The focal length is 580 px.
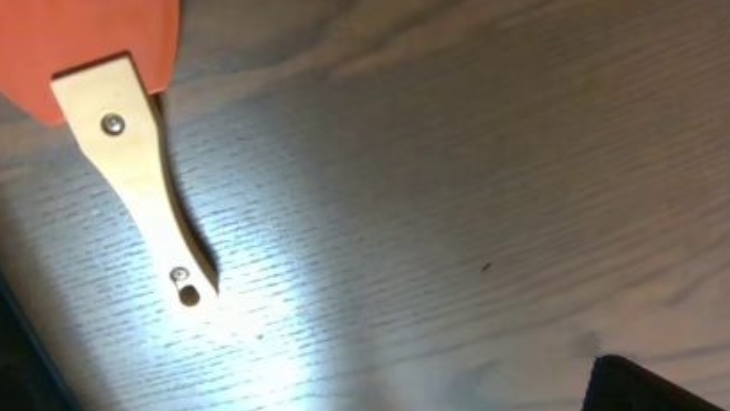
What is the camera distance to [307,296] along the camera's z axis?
296mm

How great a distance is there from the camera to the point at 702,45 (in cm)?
28.1

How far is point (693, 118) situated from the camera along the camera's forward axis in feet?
0.970

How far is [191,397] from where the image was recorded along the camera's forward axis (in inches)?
12.16

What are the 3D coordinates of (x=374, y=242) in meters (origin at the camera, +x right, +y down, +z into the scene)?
(0.004, 0.018, 0.290)

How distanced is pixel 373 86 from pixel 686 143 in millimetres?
161

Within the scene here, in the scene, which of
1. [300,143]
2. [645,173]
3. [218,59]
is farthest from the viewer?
[645,173]

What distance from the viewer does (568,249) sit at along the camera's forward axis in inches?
12.35

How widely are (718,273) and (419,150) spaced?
19.0 centimetres

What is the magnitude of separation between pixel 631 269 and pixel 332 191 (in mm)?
171

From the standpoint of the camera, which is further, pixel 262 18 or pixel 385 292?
pixel 385 292

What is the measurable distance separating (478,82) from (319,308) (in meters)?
0.136

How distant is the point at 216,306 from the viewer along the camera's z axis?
288mm

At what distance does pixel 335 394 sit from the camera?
32.5 centimetres

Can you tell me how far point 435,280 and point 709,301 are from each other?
0.531ft

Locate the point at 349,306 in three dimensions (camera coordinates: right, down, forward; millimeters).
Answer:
(-9, 53, 303)

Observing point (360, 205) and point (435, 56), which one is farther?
point (360, 205)

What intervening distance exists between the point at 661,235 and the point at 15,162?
0.322m

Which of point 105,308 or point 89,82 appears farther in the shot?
point 105,308

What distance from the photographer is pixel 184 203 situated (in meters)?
0.263

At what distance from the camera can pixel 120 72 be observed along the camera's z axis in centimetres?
22.1

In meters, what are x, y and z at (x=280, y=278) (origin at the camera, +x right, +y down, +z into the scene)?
(-0.043, 0.037, 0.289)

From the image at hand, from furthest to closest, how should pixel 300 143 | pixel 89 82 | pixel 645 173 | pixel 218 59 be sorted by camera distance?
pixel 645 173 → pixel 300 143 → pixel 218 59 → pixel 89 82
